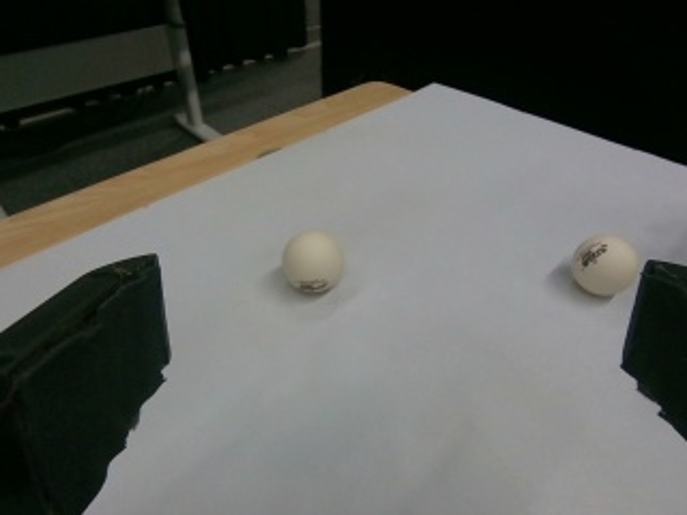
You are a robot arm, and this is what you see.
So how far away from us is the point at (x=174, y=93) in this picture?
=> The point at (x=174, y=93) sits about 7.0 feet away.
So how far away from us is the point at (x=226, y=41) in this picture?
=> The point at (x=226, y=41) sits about 7.5 feet away.
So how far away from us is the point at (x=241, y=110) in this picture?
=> The point at (x=241, y=110) sits about 6.6 feet away.
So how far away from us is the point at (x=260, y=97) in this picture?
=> The point at (x=260, y=97) sits about 7.0 feet away.
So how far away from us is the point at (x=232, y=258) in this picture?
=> The point at (x=232, y=258) sits about 1.1 feet away.
